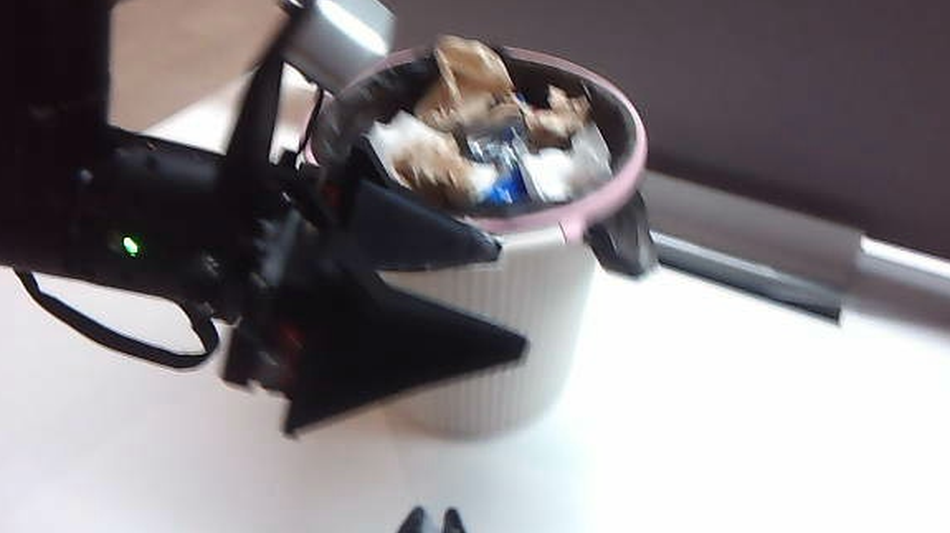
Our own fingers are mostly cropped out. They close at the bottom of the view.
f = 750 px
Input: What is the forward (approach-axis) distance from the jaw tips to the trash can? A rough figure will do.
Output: Approximately 355mm.
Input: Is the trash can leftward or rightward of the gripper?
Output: Right!
